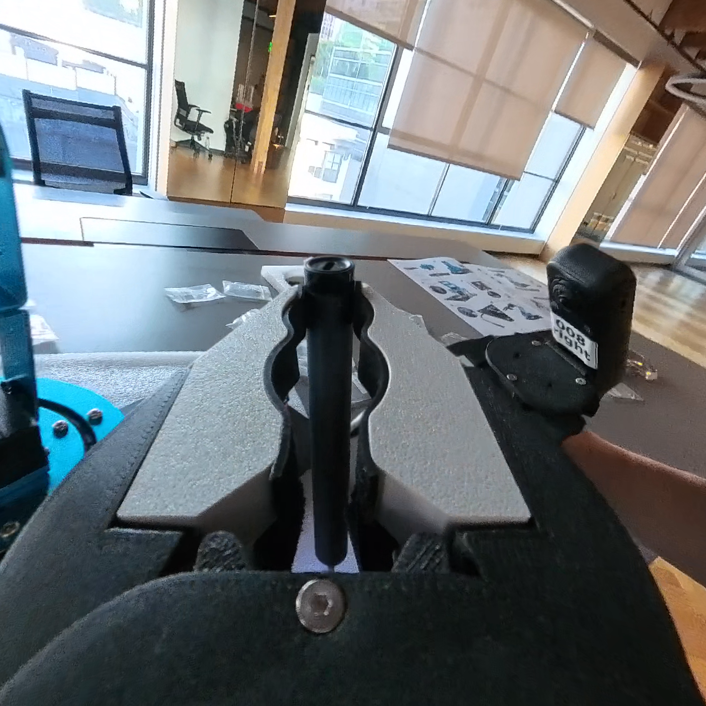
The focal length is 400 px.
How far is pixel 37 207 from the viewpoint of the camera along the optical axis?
55.8 cm

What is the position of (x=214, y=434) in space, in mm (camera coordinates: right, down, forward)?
(-27, 16, 78)

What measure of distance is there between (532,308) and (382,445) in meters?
0.797

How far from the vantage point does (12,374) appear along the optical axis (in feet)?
0.534

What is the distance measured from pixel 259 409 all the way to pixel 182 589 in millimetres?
36

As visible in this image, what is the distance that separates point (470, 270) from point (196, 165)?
261.2 cm

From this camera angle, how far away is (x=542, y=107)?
4796 millimetres

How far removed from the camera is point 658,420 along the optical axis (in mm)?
546

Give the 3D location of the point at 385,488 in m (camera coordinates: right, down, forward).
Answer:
(0.005, 0.023, 0.072)

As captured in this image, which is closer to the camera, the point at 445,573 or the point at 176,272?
the point at 445,573

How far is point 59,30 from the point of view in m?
2.401

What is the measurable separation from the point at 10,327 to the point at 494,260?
1.070 metres

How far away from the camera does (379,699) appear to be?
0.046 metres

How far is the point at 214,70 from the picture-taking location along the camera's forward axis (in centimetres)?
247.0

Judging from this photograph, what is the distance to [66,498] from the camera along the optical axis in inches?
2.62

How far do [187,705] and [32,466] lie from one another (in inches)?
6.12

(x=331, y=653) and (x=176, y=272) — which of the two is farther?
(x=176, y=272)

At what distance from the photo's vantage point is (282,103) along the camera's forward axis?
110.47 inches

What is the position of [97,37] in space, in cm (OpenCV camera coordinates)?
(-175.8, -218.0, 252.4)

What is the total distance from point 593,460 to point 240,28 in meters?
3.154
